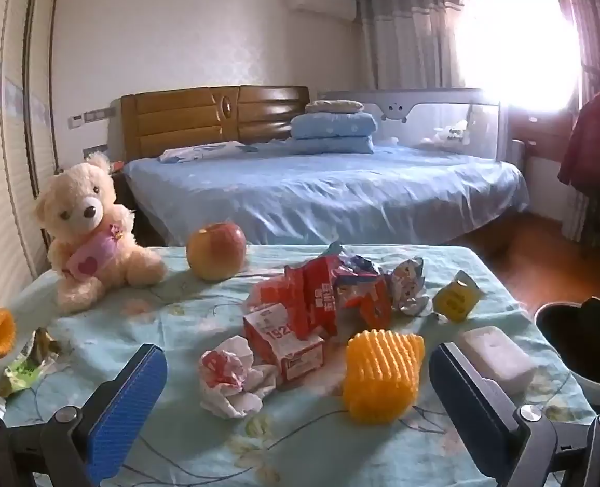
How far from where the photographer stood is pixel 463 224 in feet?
3.635

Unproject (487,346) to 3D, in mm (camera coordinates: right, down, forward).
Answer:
(181, 98, 259)

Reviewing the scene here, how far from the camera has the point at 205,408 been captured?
23.4cm

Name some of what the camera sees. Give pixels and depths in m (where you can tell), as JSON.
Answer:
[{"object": "bed", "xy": [324, 189], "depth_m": 0.783}, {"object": "teddy bear", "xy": [96, 236], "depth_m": 0.388}, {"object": "yellow foam fruit net", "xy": [381, 374]}, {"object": "apple", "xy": [216, 249], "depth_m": 0.446}, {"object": "pale green flowered cloth", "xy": [241, 485], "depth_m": 0.176}, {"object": "green wrapper", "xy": [25, 365]}]

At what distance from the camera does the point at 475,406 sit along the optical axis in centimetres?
7.1

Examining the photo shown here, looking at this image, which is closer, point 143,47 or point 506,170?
point 506,170

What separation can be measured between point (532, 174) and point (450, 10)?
5.316 ft

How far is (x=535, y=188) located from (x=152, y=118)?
3132mm

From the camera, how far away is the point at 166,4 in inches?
78.12

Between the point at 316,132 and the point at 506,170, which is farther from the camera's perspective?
the point at 316,132

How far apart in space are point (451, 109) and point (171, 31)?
229.9cm

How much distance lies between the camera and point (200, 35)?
2.251 metres

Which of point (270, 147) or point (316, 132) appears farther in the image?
point (270, 147)

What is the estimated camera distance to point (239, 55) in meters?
2.514

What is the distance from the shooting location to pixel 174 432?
0.713ft

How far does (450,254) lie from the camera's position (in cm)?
51.9

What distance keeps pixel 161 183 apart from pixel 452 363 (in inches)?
51.43

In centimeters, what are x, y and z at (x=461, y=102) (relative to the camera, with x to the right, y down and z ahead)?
(106.9, -94.5, 179.0)
